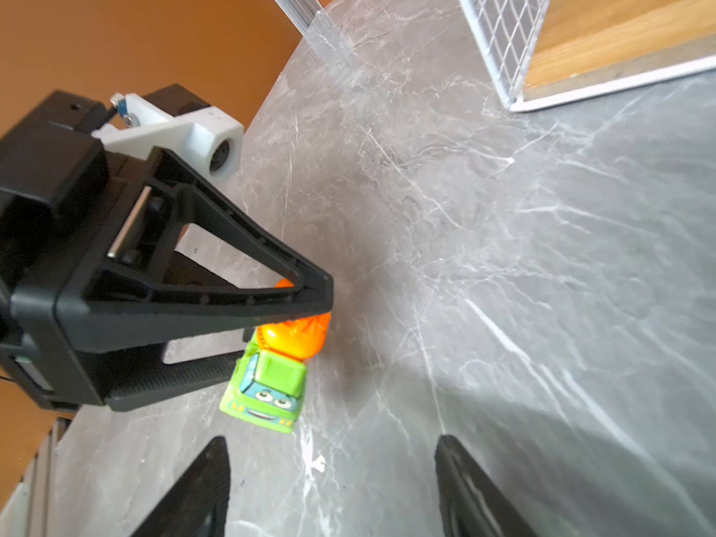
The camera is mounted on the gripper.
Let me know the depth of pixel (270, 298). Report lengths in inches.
5 inches

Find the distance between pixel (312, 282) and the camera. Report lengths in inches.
5 inches

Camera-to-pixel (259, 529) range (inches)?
6 inches

